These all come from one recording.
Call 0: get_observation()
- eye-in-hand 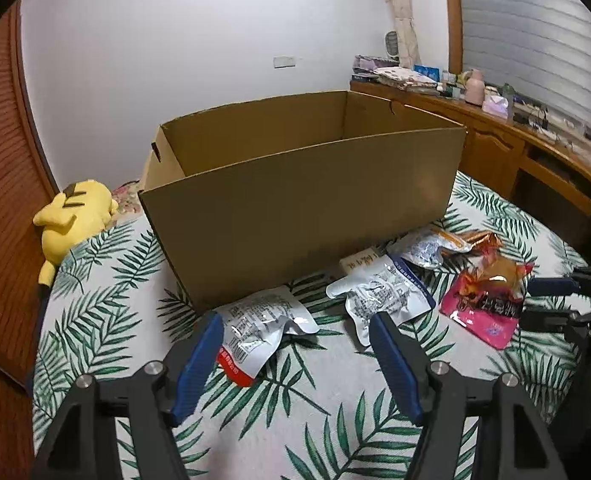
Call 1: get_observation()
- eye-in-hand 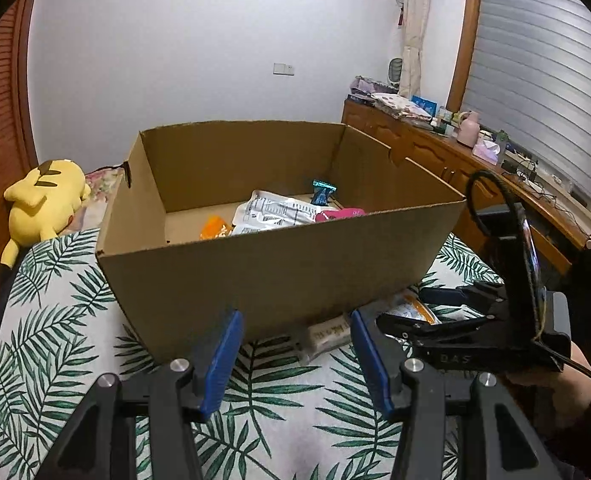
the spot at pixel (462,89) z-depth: 1397 mm
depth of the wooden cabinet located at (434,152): 1351 mm
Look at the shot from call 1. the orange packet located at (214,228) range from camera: 296 mm
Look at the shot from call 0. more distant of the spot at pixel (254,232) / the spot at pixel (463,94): the spot at pixel (463,94)
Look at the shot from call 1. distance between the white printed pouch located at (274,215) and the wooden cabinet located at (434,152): 1424 mm
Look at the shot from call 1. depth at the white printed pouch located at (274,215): 339 mm
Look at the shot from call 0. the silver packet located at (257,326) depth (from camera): 179 mm
